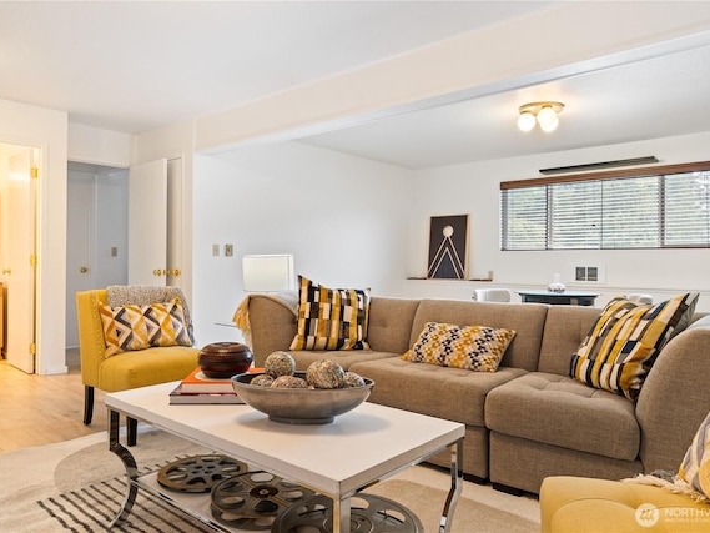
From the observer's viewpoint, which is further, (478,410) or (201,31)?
(201,31)

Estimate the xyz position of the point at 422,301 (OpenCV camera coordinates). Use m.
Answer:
(0.44, 0.23, 3.44)

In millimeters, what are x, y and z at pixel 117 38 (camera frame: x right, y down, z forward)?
(-1518, -1461, 3315)

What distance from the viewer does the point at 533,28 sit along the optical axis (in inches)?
115

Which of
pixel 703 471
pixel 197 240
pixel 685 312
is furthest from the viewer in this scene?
pixel 197 240

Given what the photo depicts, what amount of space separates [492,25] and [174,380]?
9.22 ft

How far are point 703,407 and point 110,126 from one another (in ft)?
18.3

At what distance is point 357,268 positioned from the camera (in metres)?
6.66

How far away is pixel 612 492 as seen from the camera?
130cm

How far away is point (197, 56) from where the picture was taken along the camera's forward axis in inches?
142

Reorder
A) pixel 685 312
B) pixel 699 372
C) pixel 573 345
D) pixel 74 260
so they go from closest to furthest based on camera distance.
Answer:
pixel 699 372 → pixel 685 312 → pixel 573 345 → pixel 74 260

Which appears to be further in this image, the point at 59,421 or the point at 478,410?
the point at 59,421

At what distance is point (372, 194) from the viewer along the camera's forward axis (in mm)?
6905

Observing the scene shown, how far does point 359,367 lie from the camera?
115 inches

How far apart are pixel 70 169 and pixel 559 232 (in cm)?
595

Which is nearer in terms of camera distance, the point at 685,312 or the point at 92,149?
the point at 685,312

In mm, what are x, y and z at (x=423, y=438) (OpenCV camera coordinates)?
(200, 503, 1521)

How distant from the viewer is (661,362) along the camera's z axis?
2036 millimetres

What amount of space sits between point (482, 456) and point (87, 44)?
11.4 ft

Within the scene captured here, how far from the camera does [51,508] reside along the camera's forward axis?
208cm

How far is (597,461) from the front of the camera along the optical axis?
2.10m

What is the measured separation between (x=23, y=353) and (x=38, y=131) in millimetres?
2115

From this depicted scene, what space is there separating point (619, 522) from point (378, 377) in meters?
1.74
